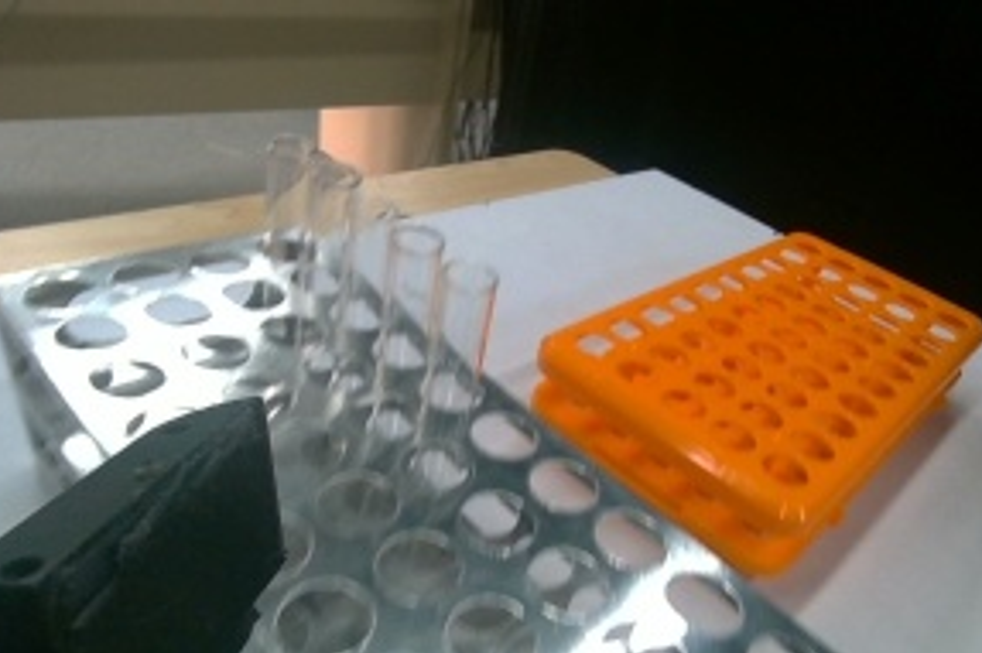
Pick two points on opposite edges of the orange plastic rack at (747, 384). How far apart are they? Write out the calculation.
Physical size: about 12.6 cm
Edge pixels: (660, 288), (879, 463)
Size in the image = sqrt((879 - 660)^2 + (463 - 288)^2) = 280 px
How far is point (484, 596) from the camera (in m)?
0.161
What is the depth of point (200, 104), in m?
1.458
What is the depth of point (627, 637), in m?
0.161
